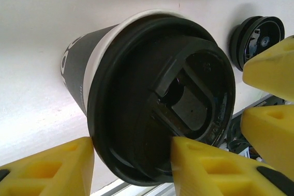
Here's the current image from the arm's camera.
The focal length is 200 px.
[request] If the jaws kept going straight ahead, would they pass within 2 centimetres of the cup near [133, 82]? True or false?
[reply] False
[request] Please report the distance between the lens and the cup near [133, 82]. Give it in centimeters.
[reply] 8.3 centimetres
